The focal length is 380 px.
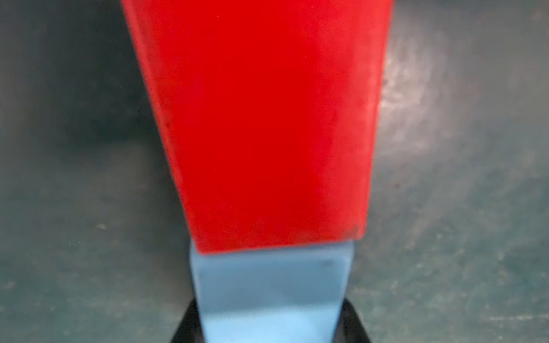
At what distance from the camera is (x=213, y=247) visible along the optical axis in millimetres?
66

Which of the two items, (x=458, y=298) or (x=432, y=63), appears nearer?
(x=432, y=63)

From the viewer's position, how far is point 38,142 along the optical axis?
61mm

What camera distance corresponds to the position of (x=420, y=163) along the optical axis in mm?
71

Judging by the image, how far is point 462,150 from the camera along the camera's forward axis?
0.228ft

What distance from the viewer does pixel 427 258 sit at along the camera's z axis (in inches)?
3.59

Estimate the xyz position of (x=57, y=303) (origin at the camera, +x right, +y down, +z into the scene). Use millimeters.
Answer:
(-50, 28, 91)

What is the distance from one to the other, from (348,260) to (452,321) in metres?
0.06

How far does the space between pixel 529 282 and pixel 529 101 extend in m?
0.06

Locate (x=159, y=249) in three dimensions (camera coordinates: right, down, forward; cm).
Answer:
(-2.4, 1.5, 8.1)

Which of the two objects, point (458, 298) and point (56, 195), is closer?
point (56, 195)

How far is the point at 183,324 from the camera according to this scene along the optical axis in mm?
87

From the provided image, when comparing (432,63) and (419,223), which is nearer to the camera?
(432,63)

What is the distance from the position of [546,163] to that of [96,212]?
0.09m

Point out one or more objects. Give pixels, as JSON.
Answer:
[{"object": "red block", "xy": [245, 19]}]

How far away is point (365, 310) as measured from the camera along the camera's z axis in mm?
105

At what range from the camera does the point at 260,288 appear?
0.08 m

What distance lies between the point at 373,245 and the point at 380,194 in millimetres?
15
